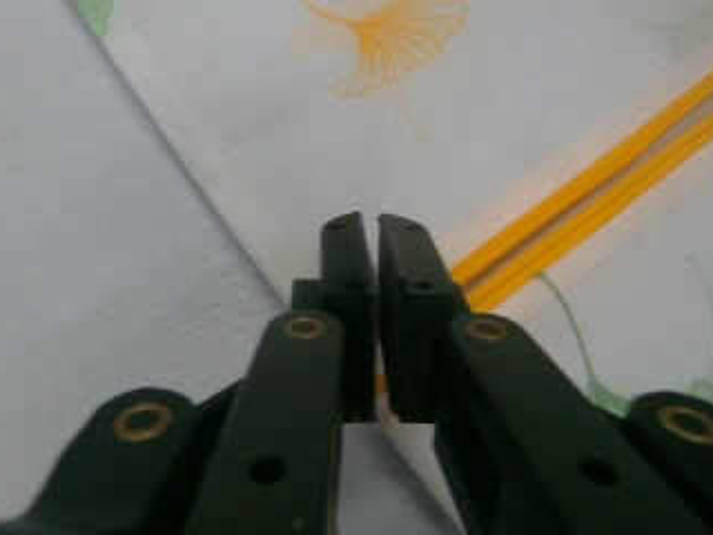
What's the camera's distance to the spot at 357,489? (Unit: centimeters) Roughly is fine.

11 centimeters.

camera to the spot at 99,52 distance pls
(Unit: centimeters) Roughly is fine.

15 centimeters.

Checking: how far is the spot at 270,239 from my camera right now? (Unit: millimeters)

132 millimeters.

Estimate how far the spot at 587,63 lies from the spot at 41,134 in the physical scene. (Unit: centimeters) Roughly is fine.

17 centimeters.

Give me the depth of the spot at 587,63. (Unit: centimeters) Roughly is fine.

15 centimeters.

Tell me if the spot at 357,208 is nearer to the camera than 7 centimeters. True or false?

False.

